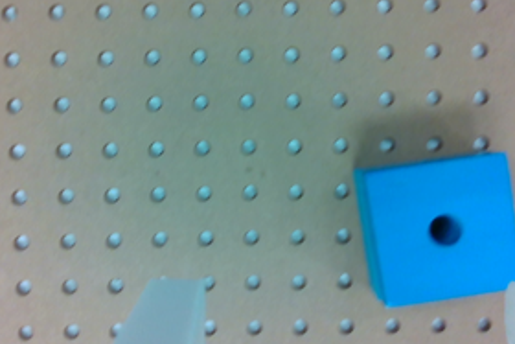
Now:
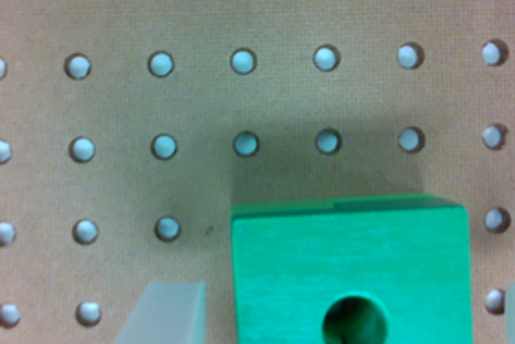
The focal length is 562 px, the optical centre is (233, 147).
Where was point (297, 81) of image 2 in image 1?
out of view
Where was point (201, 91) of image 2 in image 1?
out of view
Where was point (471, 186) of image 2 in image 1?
out of view
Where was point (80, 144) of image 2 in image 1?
out of view
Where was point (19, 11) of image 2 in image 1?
out of view
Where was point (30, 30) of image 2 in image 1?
out of view
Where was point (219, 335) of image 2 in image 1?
out of view
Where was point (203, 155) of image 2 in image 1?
out of view
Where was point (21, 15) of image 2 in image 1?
out of view
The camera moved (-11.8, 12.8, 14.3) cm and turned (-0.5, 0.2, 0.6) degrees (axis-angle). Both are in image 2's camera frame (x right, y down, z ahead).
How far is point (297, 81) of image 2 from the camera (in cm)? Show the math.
In image 1: out of view, so can't triangulate
Estimated depth ~ 17.2 cm
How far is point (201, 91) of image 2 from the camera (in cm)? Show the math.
In image 1: out of view, so can't triangulate
Estimated depth ~ 17.2 cm
